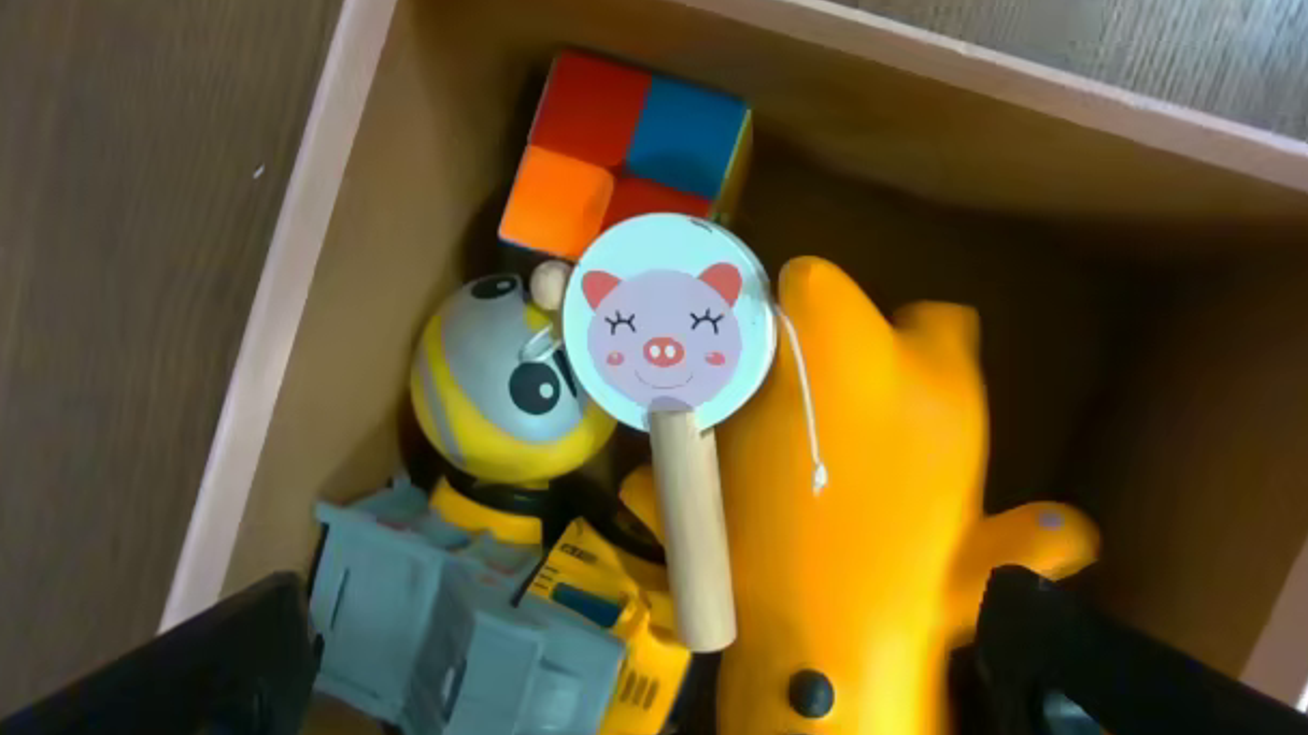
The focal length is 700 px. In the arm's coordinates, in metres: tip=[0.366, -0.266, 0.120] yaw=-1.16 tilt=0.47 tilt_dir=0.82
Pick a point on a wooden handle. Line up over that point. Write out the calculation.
Wooden handle: at (683, 448)
Spot straight below the gripper: (708, 499)
Offset right in the picture ≈ -0.006 m
Offset up in the picture ≈ 0.012 m
Picture right, in the arm's axes = (cos(yaw), sin(yaw)) = (cos(-1.16), sin(-1.16)) = (0.399, -0.917)
Picture up, in the arm's axes = (-sin(yaw), cos(yaw)) = (0.917, 0.399)
Move = offset right × picture right + offset up × picture up = -0.006 × (0.399, -0.917) + 0.012 × (0.917, 0.399) = (0.009, 0.010) m
Target = tip + move = (0.366, -0.266) + (0.009, 0.010) = (0.375, -0.256) m
Length of the move = √(0.009² + 0.010²) = 0.013 m
Lined up to begin with (within 0.02 m)? 0.013 < 0.02, so yes
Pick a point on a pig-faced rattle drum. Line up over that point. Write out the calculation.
Pig-faced rattle drum: at (667, 325)
Spot straight below the gripper: (708, 499)
Offset right in the picture ≈ -0.009 m
Offset up in the picture ≈ 0.040 m
Picture right, in the arm's axes = (cos(yaw), sin(yaw)) = (cos(-1.16), sin(-1.16)) = (0.399, -0.917)
Picture up, in the arm's axes = (-sin(yaw), cos(yaw)) = (0.917, 0.399)
Move = offset right × picture right + offset up × picture up = -0.009 × (0.399, -0.917) + 0.040 × (0.917, 0.399) = (0.033, 0.024) m
Target = tip + move = (0.366, -0.266) + (0.033, 0.024) = (0.399, -0.242) m
Length of the move = √(0.033² + 0.024²) = 0.041 m
Lined up to begin with (within 0.02 m)? 0.041 ≥ 0.02, so no
